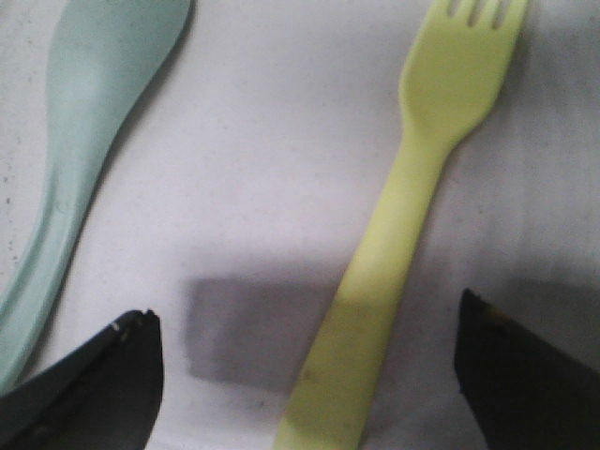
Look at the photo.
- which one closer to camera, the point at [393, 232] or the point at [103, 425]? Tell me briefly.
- Should be the point at [103, 425].
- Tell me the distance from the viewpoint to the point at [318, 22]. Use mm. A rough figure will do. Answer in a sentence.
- It's 136 mm away.
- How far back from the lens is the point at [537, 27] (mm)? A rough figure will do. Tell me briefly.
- 127 mm or so.
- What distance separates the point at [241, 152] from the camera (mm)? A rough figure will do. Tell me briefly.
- Around 141 mm.
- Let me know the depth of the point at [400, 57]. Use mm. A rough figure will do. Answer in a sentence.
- Its depth is about 132 mm.
